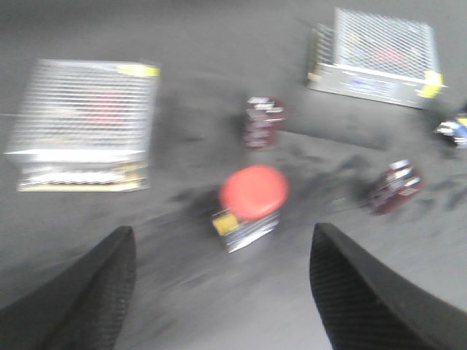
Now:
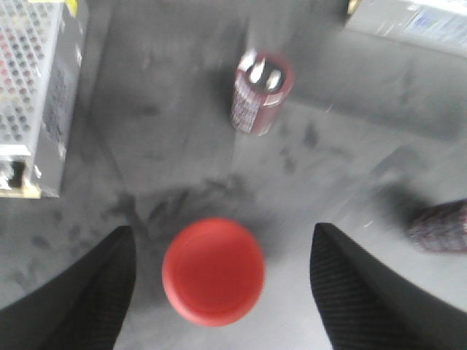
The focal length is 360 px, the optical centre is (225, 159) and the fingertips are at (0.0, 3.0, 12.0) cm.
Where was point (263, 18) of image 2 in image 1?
[257, 86]
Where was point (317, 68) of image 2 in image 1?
[295, 112]
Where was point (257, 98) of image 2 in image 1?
[266, 117]
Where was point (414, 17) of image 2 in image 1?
[352, 79]
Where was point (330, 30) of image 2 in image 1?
[299, 90]
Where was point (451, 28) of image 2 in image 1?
[376, 85]
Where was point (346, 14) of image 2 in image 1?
[308, 79]
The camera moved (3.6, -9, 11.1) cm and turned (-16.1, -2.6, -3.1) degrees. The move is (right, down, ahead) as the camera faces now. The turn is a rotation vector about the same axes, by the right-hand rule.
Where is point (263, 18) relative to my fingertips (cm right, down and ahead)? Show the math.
Same point in image 1: (257, 86)
Lens distortion: small
Without the rotation = (257, 86) rotated by (16.1, 2.6, 3.1) degrees = (285, -27)
Disparity in y = -27 - 18 = -45 px
Pixels from centre = -27 - 159 = -186 px
Depth = (focal length * move down - pixels from centre * move ahead) / disparity = (360 * (-9) - (-186) * 11.1) / (-45) = (-3240 - (-2064.6)) / (-45) = -1175.4 / (-45) = 26.1 cm
Right of the camera = (x - centre x) * depth / focal length = (263 - 225) * 26.1 / 360 = 2.8 cm
Down from the camera = (y - centre y) * depth / focal length = (18 - 159) * 26.1 / 360 = -10.2 cm
From the fingertips = (right, down, depth) - fingertips = (2.8, -10.2, 26.1) - (0.0, 3.0, 12.0) = (2.8, -13.2, 14.1) cm
Between the fingers? no
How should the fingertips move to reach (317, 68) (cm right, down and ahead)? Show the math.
Same point in image 1: (295, 112)
Lens distortion: small
Without the rotation = (295, 112) rotated by (16.1, 2.6, 3.1) degrees = (324, 6)
Disparity in y = 6 - 68 = -62 px
Pixels from centre = 6 - 159 = -153 px
Depth = (focal length * move down - pixels from centre * move ahead) / disparity = (360 * (-9) - (-153) * 11.1) / (-62) = (-3240 - (-1698.3)) / (-62) = -1541.7 / (-62) = 24.9 cm
Right of the camera = (x - centre x) * depth / focal length = (317 - 225) * 24.9 / 360 = 6.4 cm
Down from the camera = (y - centre y) * depth / focal length = (68 - 159) * 24.9 / 360 = -6.3 cm
From the fingertips = (right, down, depth) - fingertips = (6.4, -6.3, 24.9) - (0.0, 3.0, 12.0) = (6.4, -9.3, 12.9) cm
Between the fingers? no
